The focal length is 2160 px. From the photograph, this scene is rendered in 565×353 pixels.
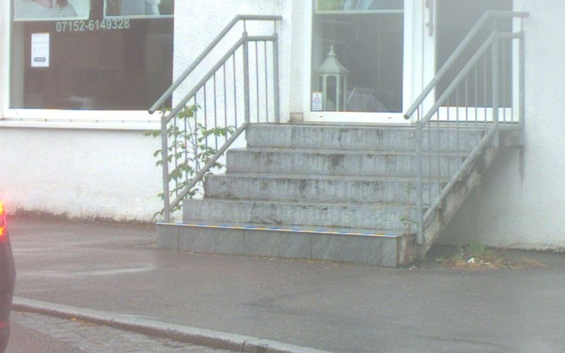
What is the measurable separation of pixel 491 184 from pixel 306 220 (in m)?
1.38

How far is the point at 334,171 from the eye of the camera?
16471 mm

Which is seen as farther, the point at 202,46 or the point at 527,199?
the point at 202,46

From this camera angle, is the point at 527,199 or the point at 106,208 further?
the point at 106,208

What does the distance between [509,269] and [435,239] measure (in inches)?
23.0

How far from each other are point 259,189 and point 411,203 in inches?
54.5

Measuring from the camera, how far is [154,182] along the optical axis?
61.0 feet

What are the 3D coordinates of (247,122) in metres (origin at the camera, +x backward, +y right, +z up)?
(-17.97, -0.29, 0.44)

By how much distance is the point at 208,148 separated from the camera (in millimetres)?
18171

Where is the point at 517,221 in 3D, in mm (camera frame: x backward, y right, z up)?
(-16549, 1798, -342)

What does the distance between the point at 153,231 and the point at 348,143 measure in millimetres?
2519

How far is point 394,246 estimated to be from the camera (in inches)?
596

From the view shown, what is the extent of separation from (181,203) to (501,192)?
318 centimetres

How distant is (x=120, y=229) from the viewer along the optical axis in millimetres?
18611

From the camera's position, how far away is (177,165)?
16841mm

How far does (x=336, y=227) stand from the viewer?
51.9 feet

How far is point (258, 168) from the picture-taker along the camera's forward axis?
16.9 meters

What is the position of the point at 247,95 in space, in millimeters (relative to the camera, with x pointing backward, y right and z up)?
(-17969, -295, 669)

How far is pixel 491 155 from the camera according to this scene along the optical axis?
1578 cm

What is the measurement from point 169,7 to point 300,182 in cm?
311
